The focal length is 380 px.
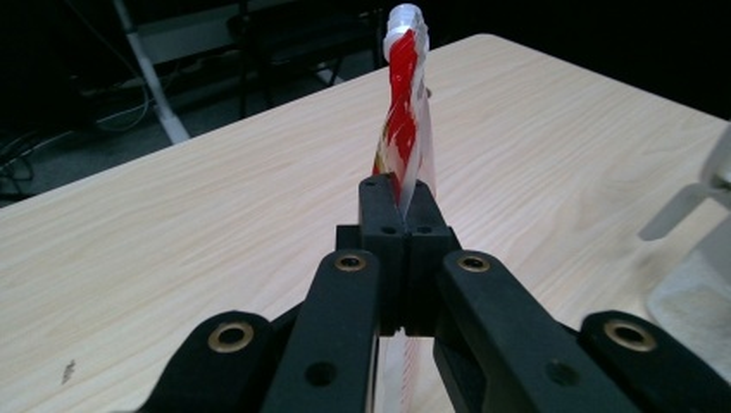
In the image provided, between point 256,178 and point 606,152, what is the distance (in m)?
0.38

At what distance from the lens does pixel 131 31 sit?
1294mm

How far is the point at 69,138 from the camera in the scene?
1535 millimetres

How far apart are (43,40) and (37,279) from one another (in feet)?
4.22

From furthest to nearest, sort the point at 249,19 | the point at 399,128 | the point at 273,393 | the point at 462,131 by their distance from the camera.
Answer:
the point at 249,19 → the point at 462,131 → the point at 399,128 → the point at 273,393

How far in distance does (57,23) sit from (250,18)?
29.02 inches

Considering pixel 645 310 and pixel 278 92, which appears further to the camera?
pixel 278 92

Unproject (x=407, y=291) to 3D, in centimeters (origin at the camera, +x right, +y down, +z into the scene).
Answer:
(1.0, 2.0, 8.7)

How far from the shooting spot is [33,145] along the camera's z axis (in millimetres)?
1470

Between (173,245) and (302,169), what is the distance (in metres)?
0.14

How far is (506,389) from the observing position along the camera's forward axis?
0.05m

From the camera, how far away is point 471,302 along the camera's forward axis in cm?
6.4

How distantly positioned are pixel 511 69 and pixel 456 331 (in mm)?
569

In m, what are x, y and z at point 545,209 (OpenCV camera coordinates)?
(0.171, 0.002, 0.353)

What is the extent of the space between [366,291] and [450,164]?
35.3 cm

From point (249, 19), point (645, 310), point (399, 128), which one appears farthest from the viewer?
point (249, 19)

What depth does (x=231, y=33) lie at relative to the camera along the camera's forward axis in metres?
1.26

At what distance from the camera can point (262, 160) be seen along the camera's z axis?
0.41 m

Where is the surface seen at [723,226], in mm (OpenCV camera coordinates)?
(209, 11, 217)

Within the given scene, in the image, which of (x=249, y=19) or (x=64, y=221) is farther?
(x=249, y=19)

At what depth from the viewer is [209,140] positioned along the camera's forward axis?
0.44 metres

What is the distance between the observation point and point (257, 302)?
288mm

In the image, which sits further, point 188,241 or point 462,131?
point 462,131
